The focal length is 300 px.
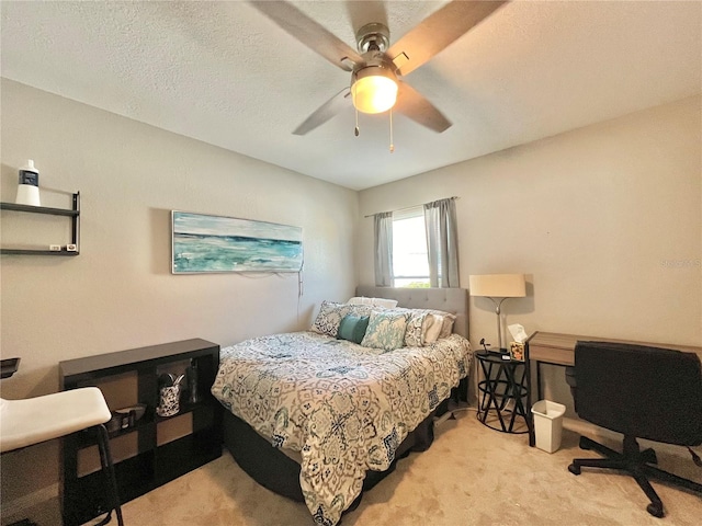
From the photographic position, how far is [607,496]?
1.75 meters

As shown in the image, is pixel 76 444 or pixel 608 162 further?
pixel 608 162

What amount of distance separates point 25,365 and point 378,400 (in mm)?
2200

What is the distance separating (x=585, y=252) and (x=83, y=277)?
393 centimetres

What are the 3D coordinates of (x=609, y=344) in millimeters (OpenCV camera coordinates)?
(1541, 487, 1766)

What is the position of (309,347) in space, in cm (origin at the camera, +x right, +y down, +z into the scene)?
(-37, 77, 269)

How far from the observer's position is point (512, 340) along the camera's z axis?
9.62 feet

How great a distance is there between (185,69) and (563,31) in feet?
6.90

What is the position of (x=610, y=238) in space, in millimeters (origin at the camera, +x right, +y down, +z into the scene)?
(2140, -204, 2441)

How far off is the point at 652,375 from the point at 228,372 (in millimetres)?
2653

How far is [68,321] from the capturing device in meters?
2.00

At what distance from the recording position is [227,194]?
292 centimetres

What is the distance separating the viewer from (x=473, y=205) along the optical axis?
323 centimetres

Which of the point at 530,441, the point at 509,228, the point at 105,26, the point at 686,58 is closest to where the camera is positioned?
the point at 105,26

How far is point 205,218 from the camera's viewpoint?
271 centimetres

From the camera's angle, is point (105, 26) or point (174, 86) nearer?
point (105, 26)

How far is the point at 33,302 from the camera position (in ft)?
6.19

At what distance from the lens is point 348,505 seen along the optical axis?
1.49m

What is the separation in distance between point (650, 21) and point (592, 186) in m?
1.32

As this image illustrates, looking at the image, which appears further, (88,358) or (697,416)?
(88,358)

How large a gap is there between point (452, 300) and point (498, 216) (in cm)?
100

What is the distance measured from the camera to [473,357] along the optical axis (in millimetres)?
3115

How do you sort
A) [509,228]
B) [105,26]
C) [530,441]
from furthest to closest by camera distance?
1. [509,228]
2. [530,441]
3. [105,26]
